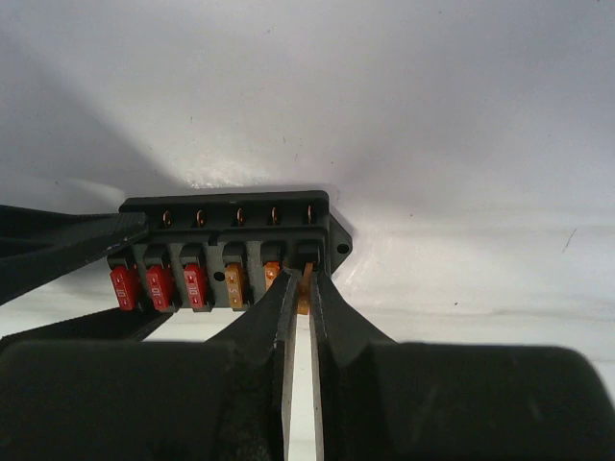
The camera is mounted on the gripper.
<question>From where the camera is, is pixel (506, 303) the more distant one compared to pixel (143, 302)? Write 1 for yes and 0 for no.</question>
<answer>1</answer>
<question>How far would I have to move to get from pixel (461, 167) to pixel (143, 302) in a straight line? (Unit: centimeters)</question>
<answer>15.0</answer>
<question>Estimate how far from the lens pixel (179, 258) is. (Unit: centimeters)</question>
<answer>15.4</answer>
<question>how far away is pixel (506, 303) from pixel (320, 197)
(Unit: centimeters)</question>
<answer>11.7</answer>
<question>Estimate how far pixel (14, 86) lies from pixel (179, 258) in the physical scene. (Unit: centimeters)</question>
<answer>9.5</answer>
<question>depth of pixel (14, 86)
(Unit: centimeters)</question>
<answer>15.0</answer>
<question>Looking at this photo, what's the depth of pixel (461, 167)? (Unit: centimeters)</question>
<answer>16.1</answer>
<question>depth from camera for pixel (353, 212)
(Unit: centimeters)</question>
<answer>17.3</answer>
